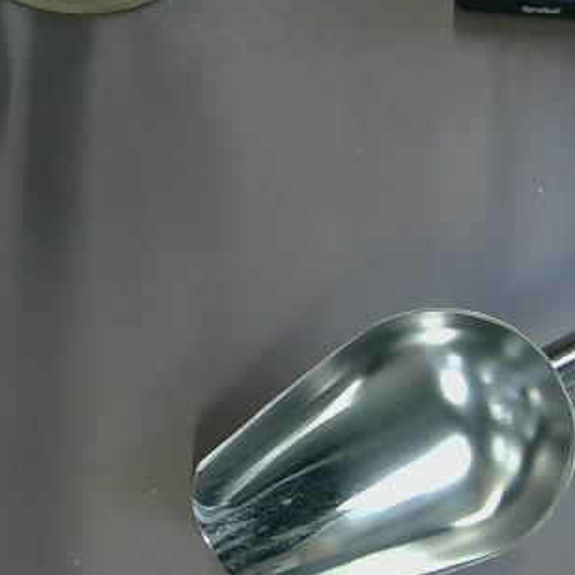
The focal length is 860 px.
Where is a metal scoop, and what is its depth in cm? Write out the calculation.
Position in the image: (417, 454)
Edges: (469, 313), (535, 525)
Apparent span = √((535 − 469)² + (525 − 313)²) = 222 px
Actual span ≈ 8.2 cm
Distance from the camera = focal length × actual span / apparent span = 860 × 8.2 / 222 = 31.8 cm
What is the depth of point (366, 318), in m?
0.359
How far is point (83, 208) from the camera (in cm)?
35.7
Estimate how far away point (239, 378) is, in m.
0.357
